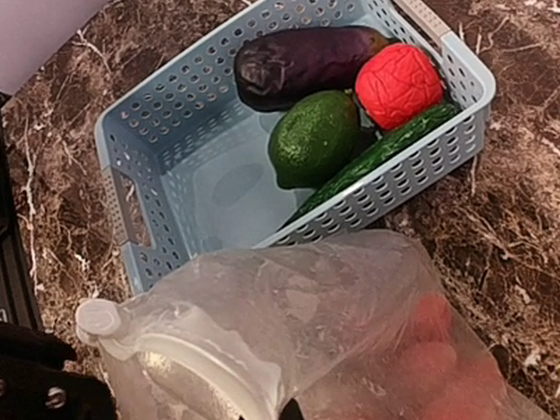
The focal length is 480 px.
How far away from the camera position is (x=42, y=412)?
0.116m

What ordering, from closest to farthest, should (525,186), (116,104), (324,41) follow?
(525,186) → (324,41) → (116,104)

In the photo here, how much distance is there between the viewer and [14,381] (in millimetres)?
110

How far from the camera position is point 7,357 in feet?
0.377

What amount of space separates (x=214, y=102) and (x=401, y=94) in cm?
20.1

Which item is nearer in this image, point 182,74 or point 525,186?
point 525,186

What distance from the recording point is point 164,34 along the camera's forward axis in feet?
1.869

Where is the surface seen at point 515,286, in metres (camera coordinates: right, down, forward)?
(0.168, 0.057, 0.314)

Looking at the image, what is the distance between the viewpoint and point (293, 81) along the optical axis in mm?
382

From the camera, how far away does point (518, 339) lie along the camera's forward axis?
0.985 ft

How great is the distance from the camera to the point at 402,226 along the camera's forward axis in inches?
14.35

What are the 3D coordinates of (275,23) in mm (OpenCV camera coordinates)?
(-4, -170, 416)

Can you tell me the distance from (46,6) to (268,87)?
1.651 feet

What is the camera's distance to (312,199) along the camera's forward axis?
0.354 m

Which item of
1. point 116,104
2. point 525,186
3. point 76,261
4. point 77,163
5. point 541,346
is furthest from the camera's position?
point 77,163

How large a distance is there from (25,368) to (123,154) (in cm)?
32.8

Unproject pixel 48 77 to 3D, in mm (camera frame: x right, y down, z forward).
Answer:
(-356, -199, 658)

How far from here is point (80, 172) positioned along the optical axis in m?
0.540

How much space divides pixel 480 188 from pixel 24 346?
0.324 metres

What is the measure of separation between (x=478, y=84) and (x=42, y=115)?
1.909ft

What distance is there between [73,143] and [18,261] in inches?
6.49

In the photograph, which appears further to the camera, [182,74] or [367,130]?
[182,74]

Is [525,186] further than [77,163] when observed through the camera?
No
